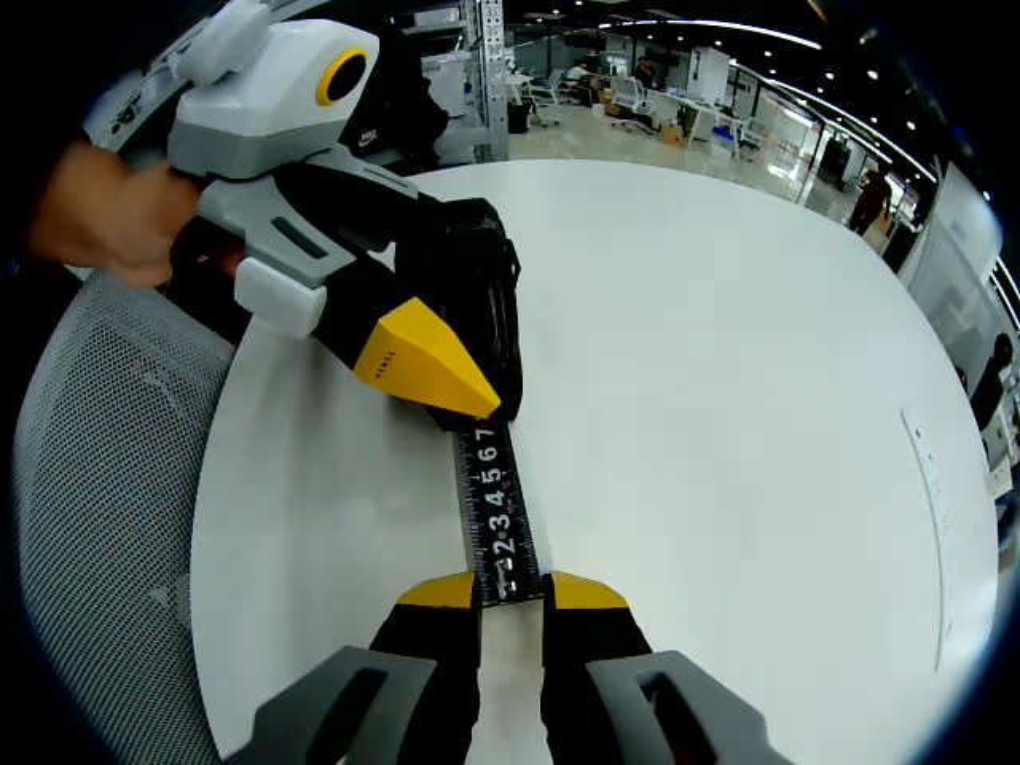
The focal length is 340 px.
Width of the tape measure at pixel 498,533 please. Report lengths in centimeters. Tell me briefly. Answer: Probably around 2.4 cm.
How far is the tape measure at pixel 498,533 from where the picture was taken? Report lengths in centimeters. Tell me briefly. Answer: Depth: 11.6 cm.
